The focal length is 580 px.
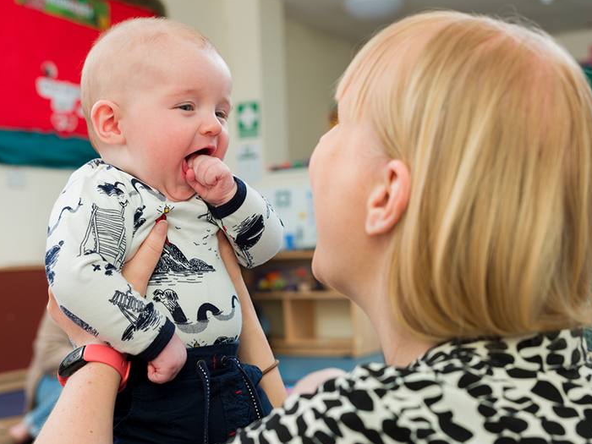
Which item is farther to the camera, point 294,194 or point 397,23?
point 294,194

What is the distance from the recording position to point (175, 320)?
90 cm

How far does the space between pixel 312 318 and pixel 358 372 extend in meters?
5.20

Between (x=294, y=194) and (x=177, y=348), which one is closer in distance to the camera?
(x=177, y=348)

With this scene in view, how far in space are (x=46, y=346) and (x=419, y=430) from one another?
2.48 metres

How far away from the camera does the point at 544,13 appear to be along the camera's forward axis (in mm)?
6955

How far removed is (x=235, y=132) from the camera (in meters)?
6.23

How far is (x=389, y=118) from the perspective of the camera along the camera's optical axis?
66 centimetres

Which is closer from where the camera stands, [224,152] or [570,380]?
[570,380]

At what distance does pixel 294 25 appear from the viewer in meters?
7.02

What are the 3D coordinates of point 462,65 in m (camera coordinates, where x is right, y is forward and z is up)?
(0.18, 0.63, 0.17)

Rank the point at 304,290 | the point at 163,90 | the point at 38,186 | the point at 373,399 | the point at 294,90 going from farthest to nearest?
the point at 294,90 > the point at 304,290 > the point at 38,186 > the point at 163,90 > the point at 373,399

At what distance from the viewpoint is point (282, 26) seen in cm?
641

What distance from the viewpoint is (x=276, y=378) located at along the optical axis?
1031 millimetres

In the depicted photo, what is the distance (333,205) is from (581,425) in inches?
14.3

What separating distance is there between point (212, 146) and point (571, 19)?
297 inches

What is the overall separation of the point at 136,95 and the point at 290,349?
473cm

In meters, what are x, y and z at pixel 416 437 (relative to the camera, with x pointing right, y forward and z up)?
(0.12, 0.56, -0.21)

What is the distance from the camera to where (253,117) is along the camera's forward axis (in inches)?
240

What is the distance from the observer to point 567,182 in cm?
61

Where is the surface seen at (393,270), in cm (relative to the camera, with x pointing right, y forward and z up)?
(11, 67, -6)

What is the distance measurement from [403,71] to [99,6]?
4907 millimetres

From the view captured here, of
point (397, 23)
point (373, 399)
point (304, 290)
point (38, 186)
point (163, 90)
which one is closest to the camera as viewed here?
point (373, 399)
